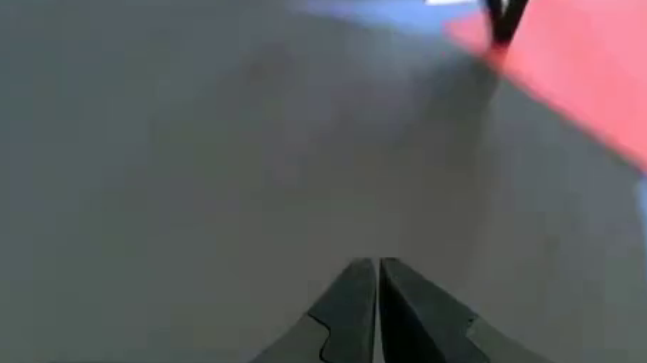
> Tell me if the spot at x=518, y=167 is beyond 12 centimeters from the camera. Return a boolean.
true
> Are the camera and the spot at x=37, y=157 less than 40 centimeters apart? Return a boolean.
true
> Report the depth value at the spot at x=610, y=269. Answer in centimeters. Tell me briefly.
About 15.3 centimeters from the camera.
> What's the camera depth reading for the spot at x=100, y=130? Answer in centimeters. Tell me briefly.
Looks like 19.1 centimeters.
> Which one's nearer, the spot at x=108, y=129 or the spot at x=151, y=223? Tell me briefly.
The spot at x=151, y=223, by the look of it.
